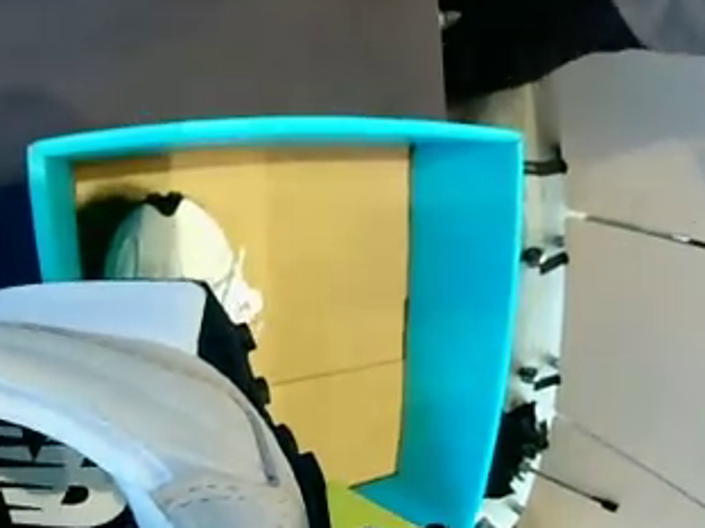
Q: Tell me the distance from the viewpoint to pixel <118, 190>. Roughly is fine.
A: 0.32 metres
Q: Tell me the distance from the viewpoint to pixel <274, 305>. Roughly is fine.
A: 0.40 metres
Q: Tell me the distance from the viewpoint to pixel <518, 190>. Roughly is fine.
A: 0.31 metres
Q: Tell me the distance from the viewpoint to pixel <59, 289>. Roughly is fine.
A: 0.12 metres
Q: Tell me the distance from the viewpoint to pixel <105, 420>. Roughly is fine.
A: 0.07 metres
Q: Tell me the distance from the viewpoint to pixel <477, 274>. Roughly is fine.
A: 0.36 metres
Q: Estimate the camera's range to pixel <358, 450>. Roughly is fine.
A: 0.47 metres
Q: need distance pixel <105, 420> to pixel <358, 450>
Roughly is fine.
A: 0.44 metres
